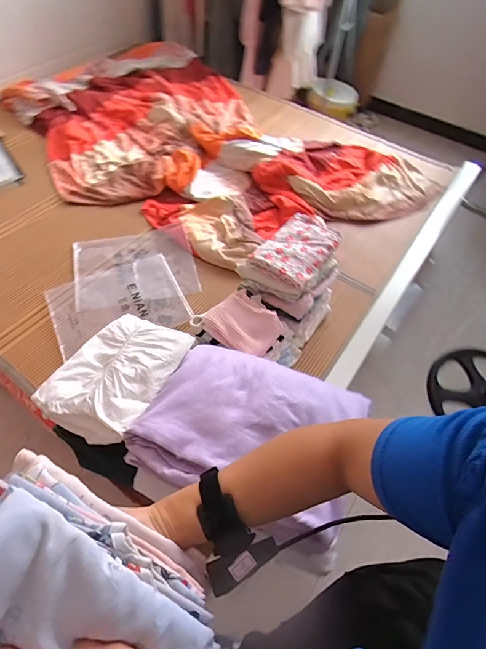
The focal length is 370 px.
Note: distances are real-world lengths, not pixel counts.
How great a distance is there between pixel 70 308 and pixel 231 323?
0.54 meters

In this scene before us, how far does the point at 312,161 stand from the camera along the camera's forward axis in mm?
1574

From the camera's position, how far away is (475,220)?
2.03m

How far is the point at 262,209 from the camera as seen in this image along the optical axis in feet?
4.66

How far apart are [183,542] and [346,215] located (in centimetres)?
133.1

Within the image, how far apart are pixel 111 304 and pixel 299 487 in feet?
3.05

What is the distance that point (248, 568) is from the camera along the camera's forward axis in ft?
1.15

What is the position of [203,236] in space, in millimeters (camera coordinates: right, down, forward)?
(-137, -308, 1308)

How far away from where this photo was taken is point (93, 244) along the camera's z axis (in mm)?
1283

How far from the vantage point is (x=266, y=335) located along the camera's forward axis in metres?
0.92

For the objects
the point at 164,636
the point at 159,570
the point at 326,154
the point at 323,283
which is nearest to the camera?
the point at 164,636

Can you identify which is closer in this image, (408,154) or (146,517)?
(146,517)

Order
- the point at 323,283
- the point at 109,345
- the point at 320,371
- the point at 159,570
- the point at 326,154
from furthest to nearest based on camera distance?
the point at 326,154
the point at 320,371
the point at 323,283
the point at 109,345
the point at 159,570

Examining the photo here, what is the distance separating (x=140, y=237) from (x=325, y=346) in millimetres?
744

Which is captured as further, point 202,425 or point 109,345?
point 109,345

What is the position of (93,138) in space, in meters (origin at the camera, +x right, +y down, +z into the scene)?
(-0.656, -0.818, 1.636)

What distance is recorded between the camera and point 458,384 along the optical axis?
150.9cm

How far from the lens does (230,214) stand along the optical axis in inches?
54.48

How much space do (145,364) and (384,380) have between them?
3.550 ft

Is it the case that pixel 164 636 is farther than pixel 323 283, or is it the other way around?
pixel 323 283

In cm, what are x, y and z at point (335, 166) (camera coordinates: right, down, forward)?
(40.6, -69.2, 163.0)

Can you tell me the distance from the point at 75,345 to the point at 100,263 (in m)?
0.32

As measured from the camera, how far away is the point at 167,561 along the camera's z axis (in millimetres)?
319
